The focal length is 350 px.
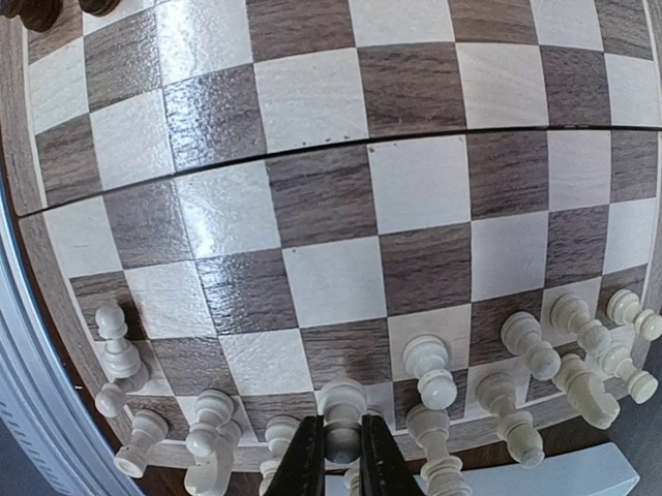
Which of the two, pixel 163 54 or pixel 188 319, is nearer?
pixel 163 54

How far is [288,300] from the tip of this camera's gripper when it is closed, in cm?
4.7

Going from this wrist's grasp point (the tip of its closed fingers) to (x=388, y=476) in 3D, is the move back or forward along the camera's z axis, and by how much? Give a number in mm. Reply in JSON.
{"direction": "back", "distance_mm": 30}

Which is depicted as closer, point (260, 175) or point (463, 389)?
point (260, 175)

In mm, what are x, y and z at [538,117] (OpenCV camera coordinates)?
(66, -42, 97)

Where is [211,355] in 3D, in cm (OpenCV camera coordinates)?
(-4.7, 4.2, 12.3)

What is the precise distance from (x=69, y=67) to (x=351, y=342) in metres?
0.14

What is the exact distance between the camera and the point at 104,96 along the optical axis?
3.67 inches

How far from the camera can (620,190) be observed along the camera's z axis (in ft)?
0.34

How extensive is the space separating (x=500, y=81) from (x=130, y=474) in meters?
0.20

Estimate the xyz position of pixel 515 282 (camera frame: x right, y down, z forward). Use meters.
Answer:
(0.064, 0.013, 0.115)

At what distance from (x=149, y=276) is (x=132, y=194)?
29 millimetres

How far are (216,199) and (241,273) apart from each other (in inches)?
1.00

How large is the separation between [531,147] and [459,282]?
5.2 cm

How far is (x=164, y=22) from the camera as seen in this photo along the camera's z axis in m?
0.09

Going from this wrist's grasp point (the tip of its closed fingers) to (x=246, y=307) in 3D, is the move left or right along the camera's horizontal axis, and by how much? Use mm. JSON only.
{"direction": "left", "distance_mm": 32}

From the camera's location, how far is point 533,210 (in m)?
0.11

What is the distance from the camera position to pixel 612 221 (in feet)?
0.35

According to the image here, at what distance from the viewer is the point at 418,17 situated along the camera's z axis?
0.09m

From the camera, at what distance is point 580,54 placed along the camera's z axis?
8.9 centimetres

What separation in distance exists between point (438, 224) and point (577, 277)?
0.214 feet

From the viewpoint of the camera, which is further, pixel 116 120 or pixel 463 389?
pixel 463 389

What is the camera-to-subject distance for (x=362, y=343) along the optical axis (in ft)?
0.40

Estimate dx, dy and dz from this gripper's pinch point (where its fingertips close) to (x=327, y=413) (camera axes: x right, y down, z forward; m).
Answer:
(-0.004, -0.005, 0.003)

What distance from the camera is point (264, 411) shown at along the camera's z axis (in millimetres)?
132
